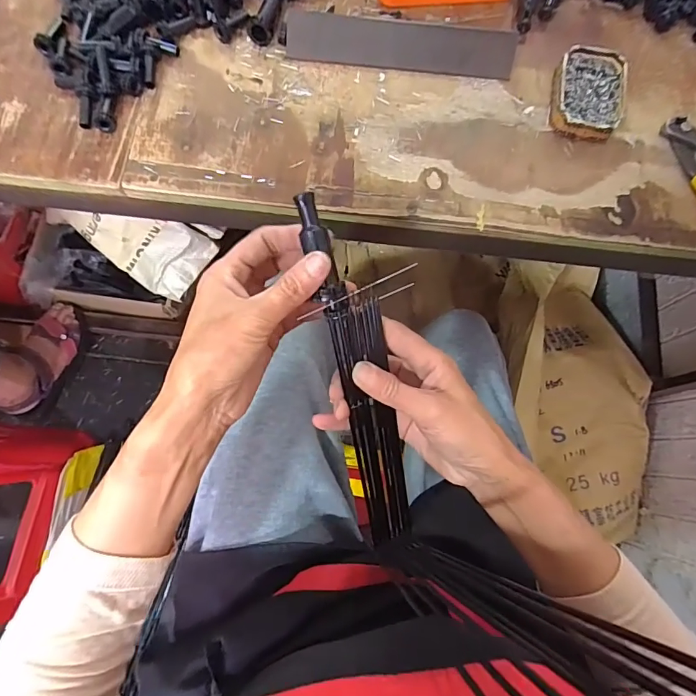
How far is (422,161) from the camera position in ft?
1.327

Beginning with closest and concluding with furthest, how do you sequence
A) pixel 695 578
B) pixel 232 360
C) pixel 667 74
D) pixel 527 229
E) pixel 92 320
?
pixel 232 360 → pixel 527 229 → pixel 667 74 → pixel 695 578 → pixel 92 320

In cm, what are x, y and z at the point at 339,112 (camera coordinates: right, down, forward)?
(-0.8, -22.2, 41.4)

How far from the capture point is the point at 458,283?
44.97 inches

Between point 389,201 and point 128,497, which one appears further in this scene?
point 389,201

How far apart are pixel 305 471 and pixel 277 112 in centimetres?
34.1

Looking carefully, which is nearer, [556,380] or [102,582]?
[102,582]

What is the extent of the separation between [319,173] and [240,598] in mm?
393

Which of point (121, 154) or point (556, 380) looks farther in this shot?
point (556, 380)

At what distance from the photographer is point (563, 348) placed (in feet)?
2.959

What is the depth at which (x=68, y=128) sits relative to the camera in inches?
15.75

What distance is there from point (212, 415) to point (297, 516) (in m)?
0.203

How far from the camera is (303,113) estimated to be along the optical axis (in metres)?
0.412

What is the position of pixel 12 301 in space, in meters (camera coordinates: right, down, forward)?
(-0.672, -0.093, 0.880)

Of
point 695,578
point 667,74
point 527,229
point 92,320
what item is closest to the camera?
point 527,229

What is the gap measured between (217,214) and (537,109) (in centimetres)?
31.8

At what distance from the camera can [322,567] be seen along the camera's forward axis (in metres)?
0.394

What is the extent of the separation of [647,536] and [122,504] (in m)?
1.026

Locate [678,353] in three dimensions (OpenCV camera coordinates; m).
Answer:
(0.652, 0.012, 0.867)

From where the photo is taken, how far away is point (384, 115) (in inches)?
16.32

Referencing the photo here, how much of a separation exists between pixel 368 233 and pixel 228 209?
5.31 inches

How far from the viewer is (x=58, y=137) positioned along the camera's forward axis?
1.303 feet

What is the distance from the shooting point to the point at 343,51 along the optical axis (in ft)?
1.429
